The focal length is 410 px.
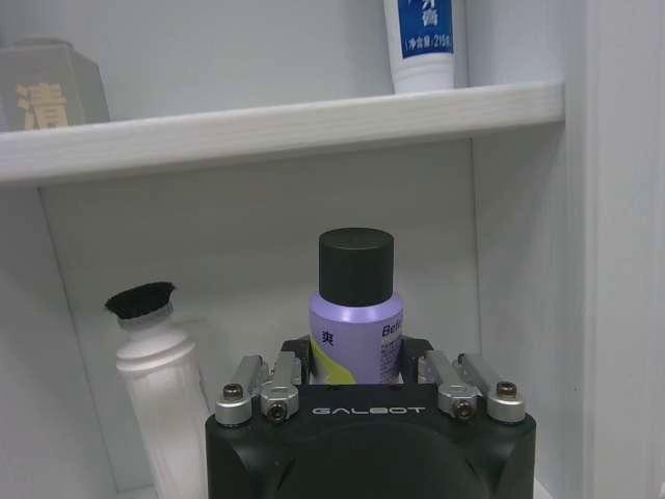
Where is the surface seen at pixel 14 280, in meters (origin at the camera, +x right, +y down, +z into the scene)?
(-0.153, 0.012, 0.194)

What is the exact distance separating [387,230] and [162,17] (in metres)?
0.169

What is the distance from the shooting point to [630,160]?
0.158 meters

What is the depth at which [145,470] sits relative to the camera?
10.28 inches

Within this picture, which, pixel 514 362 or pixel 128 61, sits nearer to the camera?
pixel 128 61

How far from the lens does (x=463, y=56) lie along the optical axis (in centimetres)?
23.6

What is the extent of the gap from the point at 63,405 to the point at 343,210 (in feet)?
0.625

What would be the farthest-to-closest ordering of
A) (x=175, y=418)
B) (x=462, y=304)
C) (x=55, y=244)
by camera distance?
1. (x=462, y=304)
2. (x=55, y=244)
3. (x=175, y=418)

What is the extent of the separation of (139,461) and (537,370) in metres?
0.249

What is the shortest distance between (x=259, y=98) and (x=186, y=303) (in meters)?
0.126

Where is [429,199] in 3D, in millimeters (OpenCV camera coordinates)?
(59, -35, 255)

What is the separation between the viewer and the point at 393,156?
0.249m

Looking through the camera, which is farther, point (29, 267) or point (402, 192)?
point (402, 192)

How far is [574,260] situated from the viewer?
6.89 inches

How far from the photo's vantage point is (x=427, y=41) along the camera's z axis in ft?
0.645

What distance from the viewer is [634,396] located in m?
0.177

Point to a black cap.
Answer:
(355,268)

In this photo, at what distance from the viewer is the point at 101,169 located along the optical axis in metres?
0.159
